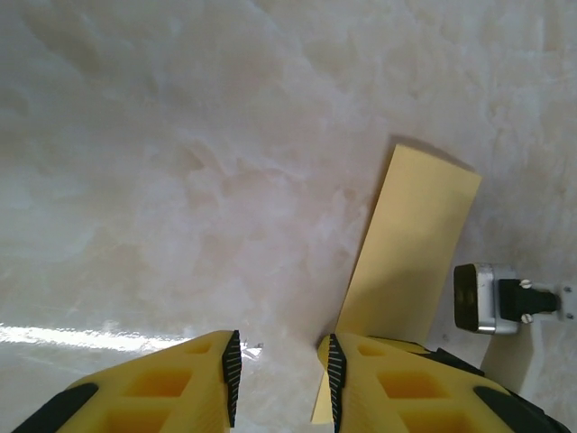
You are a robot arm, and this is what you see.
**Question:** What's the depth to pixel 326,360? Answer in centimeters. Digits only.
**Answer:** 21.8

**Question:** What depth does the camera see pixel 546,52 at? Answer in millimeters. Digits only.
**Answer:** 281

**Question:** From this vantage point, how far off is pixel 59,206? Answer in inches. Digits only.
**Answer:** 5.5

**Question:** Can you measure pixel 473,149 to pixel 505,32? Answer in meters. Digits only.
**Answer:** 0.084

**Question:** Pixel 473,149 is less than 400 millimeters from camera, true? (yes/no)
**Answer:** Yes.

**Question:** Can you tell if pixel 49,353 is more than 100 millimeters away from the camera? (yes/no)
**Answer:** Yes.

